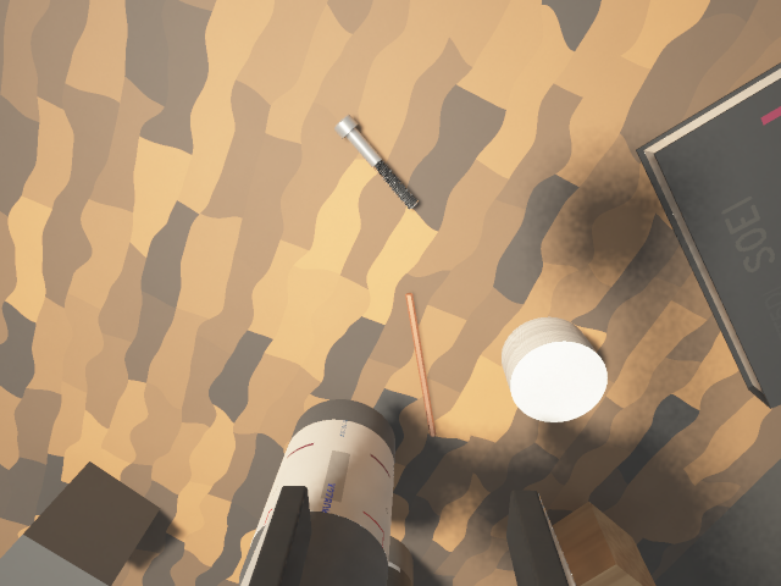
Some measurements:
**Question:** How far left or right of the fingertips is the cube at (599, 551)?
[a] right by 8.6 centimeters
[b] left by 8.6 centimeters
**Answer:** a

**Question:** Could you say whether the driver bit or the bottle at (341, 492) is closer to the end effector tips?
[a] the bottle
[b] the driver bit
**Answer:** a

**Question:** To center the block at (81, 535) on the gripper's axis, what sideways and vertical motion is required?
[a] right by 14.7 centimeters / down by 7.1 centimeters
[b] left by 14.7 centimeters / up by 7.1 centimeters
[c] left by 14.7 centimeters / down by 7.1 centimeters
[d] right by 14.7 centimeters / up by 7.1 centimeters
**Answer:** c

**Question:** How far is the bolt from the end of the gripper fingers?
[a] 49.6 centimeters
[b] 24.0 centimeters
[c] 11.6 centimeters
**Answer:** c

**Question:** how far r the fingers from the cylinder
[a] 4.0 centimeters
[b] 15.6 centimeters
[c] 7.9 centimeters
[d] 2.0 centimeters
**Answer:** c

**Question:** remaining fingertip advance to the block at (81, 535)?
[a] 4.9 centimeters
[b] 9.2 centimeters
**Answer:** a

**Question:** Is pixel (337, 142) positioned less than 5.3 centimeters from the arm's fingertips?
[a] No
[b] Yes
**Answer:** a

